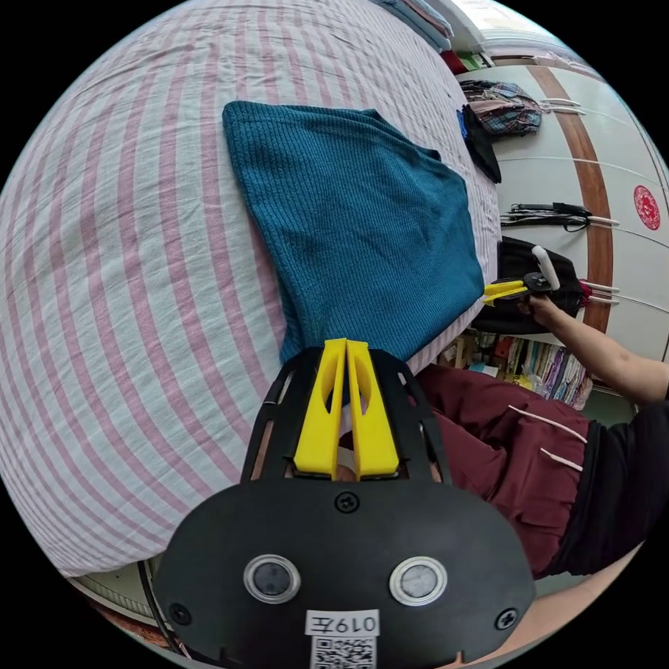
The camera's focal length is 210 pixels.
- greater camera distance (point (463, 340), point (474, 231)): Point (463, 340).
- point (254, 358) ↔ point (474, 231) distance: 0.715 m.
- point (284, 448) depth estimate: 0.065 m.
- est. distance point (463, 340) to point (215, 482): 2.071 m.
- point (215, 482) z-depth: 0.163 m.
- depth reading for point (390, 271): 0.257 m.
